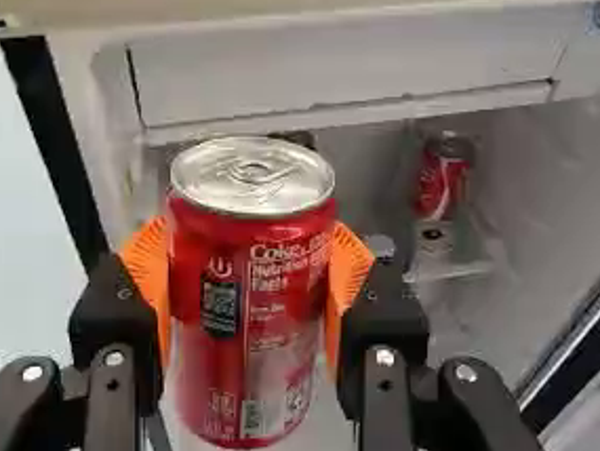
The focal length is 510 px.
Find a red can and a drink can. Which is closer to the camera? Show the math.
Red can: at (230, 279), depth ≈ 16.1 cm
Drink can: at (447, 152), depth ≈ 61.8 cm
Depths: 16.1 < 61.8
Closer: red can
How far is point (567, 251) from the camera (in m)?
0.491
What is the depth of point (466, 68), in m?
0.385
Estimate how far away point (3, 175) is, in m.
1.237
